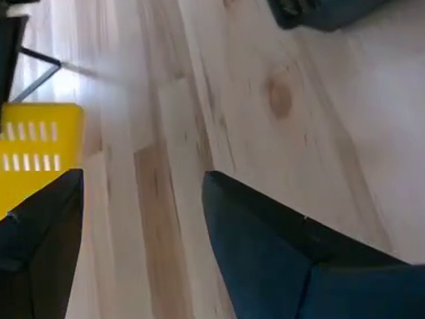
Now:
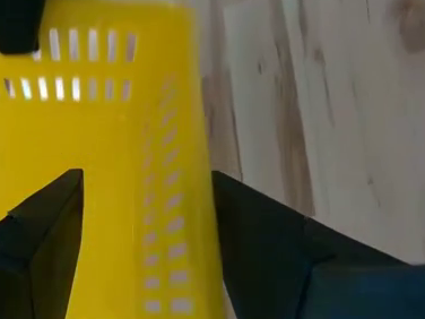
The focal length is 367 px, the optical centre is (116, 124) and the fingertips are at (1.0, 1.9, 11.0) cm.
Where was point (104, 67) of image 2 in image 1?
[40, 145]
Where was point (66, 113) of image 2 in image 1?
[21, 178]
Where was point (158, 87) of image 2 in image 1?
[77, 157]
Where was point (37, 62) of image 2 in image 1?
[1, 143]
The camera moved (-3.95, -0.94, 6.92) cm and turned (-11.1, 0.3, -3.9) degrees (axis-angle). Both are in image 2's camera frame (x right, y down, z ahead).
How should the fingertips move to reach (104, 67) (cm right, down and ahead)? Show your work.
Same point in image 1: (40, 145)
Lens distortion: small
Without the rotation = (40, 145) rotated by (11.1, -0.3, 3.9) degrees = (38, 68)
Shift in x = 38 − 104 = -66 px
Pixels from centre = 38 − 116 = -78 px
Depth = (focal length × move right − pixels from centre × move ahead) / shift = (367 × (-3.95) − (-78) × 6.92) / (-66) = (-1449.65 − (-539.76)) / (-66) = -909.89 / (-66) = 13.8 cm
Right of the camera = (x − centre x) × depth / focal length = (104 − 116) × 13.8 / 367 = -0.5 cm
Down from the camera = (y − centre y) × depth / focal length = (67 − 124) × 13.8 / 367 = -2.1 cm
Offset = (right, down, depth) − fingertips = (-0.5, -2.1, 13.8) − (1.0, 1.9, 11.0) = (-1.5, -4.0, 2.8) cm
Between the fingers? no
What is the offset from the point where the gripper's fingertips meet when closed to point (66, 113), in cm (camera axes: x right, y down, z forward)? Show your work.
Same point in image 1: (21, 178)
Lens distortion: small
Without the rotation = (21, 178) rotated by (11.1, -0.3, 3.9) degrees = (19, 100)
Shift in x = 19 − 66 = -47 px
Pixels from centre = 19 − 116 = -97 px
Depth = (focal length × move right − pixels from centre × move ahead) / shift = (367 × (-3.95) − (-97) × 6.92) / (-47) = (-1449.65 − (-671.24)) / (-47) = -778.41 / (-47) = 16.6 cm
Right of the camera = (x − centre x) × depth / focal length = (66 − 116) × 16.6 / 367 = -2.3 cm
Down from the camera = (y − centre y) × depth / focal length = (113 − 124) × 16.6 / 367 = -0.5 cm
Offset = (right, down, depth) − fingertips = (-2.3, -0.5, 16.6) − (1.0, 1.9, 11.0) = (-3.3, -2.4, 5.6) cm
Between the fingers? no
